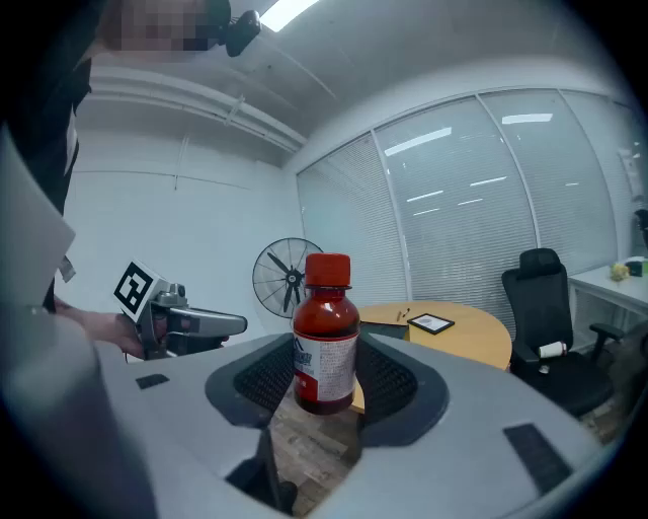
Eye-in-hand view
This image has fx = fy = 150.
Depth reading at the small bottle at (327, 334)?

Approximately 9.2 centimeters.

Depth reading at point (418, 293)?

Approximately 114.6 centimeters.

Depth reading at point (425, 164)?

Approximately 101.2 centimeters.

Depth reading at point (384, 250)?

Approximately 130.4 centimeters.

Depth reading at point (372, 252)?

Approximately 137.2 centimeters.

